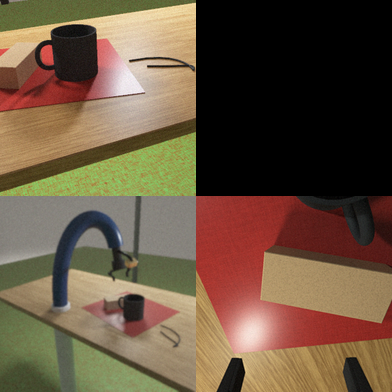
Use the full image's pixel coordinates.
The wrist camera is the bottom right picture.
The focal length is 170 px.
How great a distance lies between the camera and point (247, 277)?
0.233 m

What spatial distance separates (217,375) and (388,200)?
14.71 inches

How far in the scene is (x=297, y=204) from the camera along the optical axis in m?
0.192

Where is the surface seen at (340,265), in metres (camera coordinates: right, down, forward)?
(0.044, -0.027, 0.169)

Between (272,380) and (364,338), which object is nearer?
(364,338)

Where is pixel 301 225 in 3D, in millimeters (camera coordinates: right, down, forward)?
(9, -79, 200)

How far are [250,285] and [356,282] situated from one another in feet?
0.452

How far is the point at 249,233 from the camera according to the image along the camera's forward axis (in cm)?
21.0

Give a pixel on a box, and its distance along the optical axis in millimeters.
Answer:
(328, 283), 177 millimeters

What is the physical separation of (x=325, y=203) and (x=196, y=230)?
178 millimetres

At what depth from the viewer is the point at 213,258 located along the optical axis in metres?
0.227

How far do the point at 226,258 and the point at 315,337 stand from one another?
0.169m

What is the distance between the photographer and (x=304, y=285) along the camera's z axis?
0.593 ft

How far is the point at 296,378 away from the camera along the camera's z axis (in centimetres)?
30.1

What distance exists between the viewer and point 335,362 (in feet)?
0.910

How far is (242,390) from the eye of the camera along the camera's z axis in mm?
330
